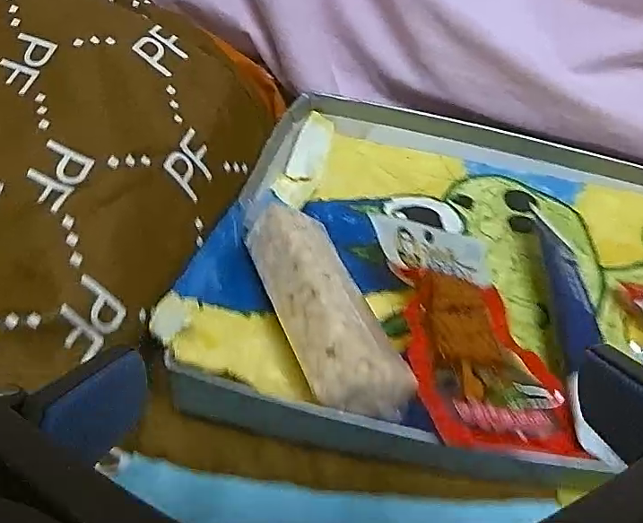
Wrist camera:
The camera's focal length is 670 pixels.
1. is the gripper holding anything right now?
no, jaws are open and empty
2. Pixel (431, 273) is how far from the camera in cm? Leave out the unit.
34.3
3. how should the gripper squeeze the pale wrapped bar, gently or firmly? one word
gently
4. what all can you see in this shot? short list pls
painted box, pale bar, red packet, dark blue item, fabrics, gripper
